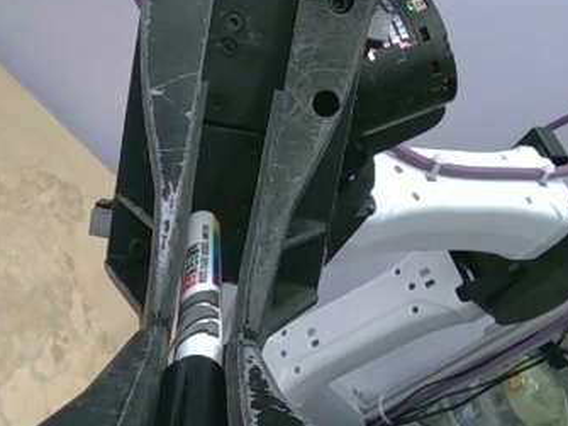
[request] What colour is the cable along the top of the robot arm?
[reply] Purple
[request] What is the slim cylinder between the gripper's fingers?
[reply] It looks like a marker pen.
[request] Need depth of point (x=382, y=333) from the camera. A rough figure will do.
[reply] Approximately 57 cm.
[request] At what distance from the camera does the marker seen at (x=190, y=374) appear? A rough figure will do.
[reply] Approximately 13 cm.
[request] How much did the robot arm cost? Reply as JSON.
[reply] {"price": null, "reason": "can't tell from the photo"}
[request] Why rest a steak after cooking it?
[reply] Resting lets the juices settle back into the meat, so less is lost when it's cut.
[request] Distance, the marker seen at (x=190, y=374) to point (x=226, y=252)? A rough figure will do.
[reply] Approximately 8 cm.
